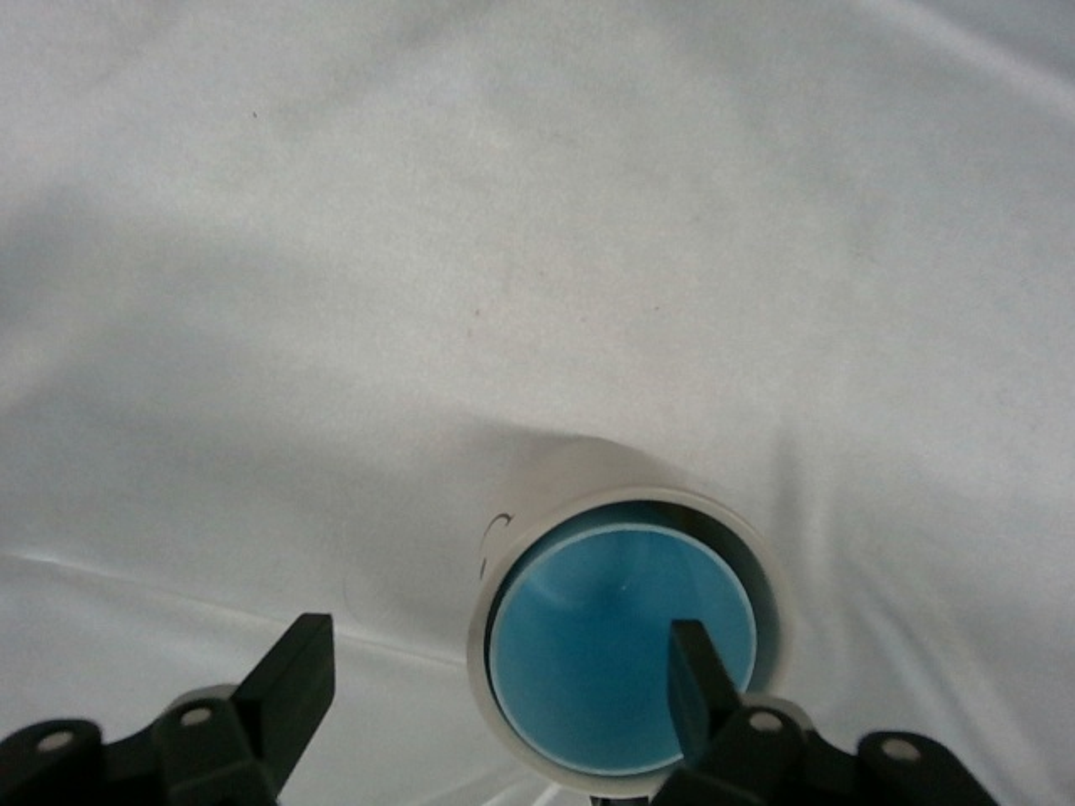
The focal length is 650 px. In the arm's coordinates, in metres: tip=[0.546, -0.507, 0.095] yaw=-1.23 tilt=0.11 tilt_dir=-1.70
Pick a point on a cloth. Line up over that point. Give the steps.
Cloth: at (338, 256)
Going straight down, the gripper lands at: (499, 629)
Offset right in the image ≈ -0.053 m
Offset up in the image ≈ 0.109 m
Image right, in the arm's axes = (cos(yaw), sin(yaw)) = (cos(-1.23), sin(-1.23)) = (0.334, -0.942)
Image up, in the arm's axes = (-sin(yaw), cos(yaw)) = (0.942, 0.334)
Move = offset right · image right + offset up · image up = -0.053 · (0.334, -0.942) + 0.109 · (0.942, 0.334) = (0.085, 0.086) m
New position = tip + move = (0.546, -0.507) + (0.085, 0.086) = (0.631, -0.421) m
Length of the move = √(0.085² + 0.086²) = 0.121 m
Lined up already (within 0.02 m)? 0.121 ≥ 0.02, so no
